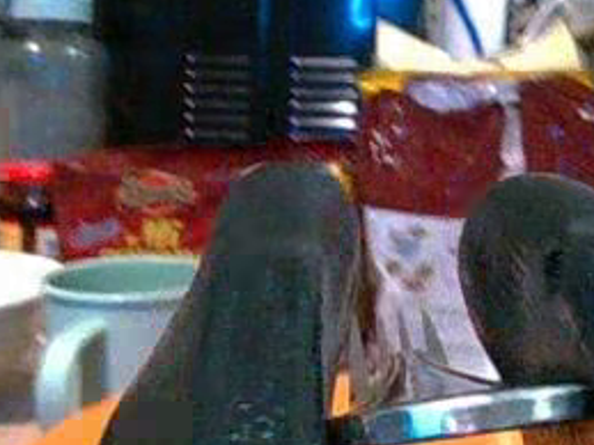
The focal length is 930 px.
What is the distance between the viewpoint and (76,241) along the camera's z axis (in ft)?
1.750

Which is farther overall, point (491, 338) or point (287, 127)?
point (287, 127)

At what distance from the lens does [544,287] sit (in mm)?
78

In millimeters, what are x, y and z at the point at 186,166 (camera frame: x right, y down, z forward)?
(-61, -32, 526)

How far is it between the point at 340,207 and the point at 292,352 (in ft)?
0.099

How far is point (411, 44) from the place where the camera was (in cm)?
66.0

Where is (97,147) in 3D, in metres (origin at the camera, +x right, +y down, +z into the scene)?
(-0.142, -0.054, 0.670)

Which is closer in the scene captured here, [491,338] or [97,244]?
[491,338]

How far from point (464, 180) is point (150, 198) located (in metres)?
0.175

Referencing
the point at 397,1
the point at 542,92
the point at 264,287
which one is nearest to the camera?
the point at 264,287

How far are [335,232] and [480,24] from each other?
2.078 feet

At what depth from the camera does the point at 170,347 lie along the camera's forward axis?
7.1cm

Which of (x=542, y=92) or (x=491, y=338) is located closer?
(x=491, y=338)

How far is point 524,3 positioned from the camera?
27.93 inches

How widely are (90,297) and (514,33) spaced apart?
0.455m

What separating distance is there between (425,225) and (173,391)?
0.410 m

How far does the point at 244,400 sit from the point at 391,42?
1.991 ft

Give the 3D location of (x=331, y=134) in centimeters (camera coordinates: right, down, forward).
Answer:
(2.7, -6.7, 69.8)

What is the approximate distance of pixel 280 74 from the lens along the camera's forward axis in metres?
0.701

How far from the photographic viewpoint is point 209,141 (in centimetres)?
71.5

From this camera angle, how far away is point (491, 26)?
0.687m

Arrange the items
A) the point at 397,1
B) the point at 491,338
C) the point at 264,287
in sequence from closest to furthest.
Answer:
1. the point at 264,287
2. the point at 491,338
3. the point at 397,1

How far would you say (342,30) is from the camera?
0.690 metres
